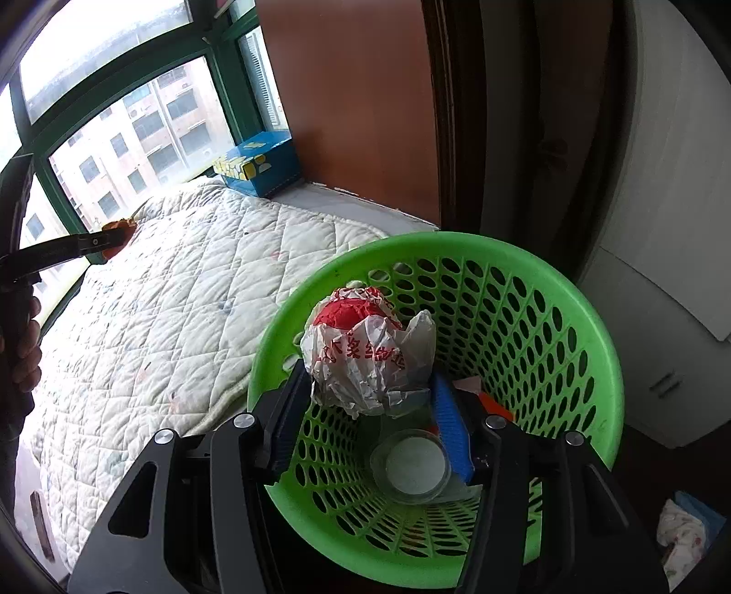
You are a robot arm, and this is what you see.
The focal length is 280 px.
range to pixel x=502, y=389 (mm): 309
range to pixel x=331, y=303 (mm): 125
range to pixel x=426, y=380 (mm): 110
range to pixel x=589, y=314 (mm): 170
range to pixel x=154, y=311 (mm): 343
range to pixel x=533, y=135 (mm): 407
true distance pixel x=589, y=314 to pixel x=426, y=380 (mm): 161
